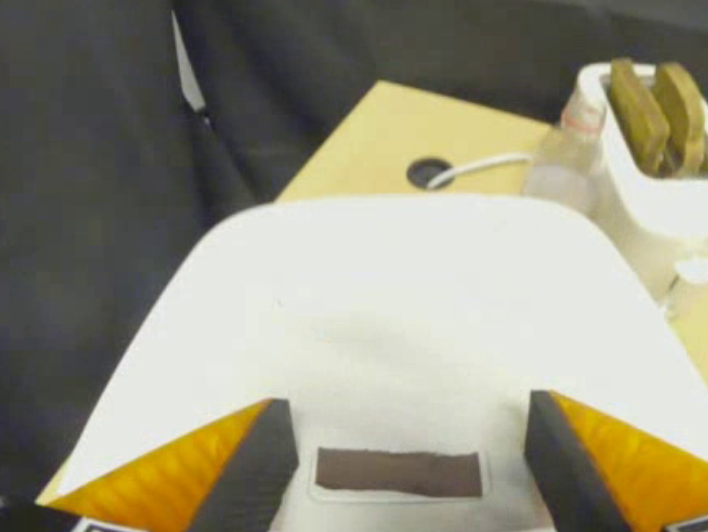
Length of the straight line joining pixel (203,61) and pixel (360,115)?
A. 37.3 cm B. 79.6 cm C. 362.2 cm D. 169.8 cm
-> A.
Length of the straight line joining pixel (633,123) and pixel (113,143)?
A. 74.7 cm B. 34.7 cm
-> A.
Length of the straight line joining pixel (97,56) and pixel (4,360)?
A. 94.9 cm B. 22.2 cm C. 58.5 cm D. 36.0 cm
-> C.
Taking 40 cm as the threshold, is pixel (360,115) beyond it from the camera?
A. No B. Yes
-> B.
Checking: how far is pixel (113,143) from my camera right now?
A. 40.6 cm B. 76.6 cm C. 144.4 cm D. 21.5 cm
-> B.
